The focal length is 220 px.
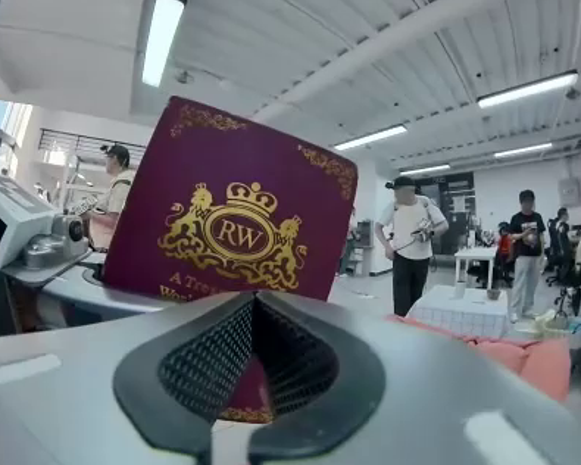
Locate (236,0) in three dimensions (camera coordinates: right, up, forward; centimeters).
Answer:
(-35.8, 175.9, 108.9)

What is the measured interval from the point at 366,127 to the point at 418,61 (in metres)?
1.765

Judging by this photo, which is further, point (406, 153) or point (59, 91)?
point (406, 153)

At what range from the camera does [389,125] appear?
344.1cm

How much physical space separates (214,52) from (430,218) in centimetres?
268.8

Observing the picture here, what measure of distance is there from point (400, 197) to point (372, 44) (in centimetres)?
142.8

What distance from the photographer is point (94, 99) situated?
2102 mm

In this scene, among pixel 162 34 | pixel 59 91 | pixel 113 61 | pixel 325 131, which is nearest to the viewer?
pixel 162 34

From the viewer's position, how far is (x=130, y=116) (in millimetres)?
2732

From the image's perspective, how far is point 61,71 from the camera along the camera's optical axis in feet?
4.446

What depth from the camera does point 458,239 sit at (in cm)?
517.6

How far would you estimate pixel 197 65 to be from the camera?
184.7cm

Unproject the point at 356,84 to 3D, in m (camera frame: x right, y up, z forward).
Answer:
(0.874, 1.748, 2.310)

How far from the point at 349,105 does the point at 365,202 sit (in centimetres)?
263.0

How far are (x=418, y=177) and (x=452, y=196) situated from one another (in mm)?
993

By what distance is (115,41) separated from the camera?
1223mm

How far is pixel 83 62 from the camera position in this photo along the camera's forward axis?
135.4 cm

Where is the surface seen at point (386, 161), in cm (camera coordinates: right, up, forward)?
(234.8, 162.8, 505.5)

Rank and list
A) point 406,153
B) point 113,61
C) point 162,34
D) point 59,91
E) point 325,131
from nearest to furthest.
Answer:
point 162,34 → point 113,61 → point 59,91 → point 325,131 → point 406,153

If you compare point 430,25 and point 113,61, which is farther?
point 113,61

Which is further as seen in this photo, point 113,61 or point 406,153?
point 406,153

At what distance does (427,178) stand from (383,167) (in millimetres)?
1485

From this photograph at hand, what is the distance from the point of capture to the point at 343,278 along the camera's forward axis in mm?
4814
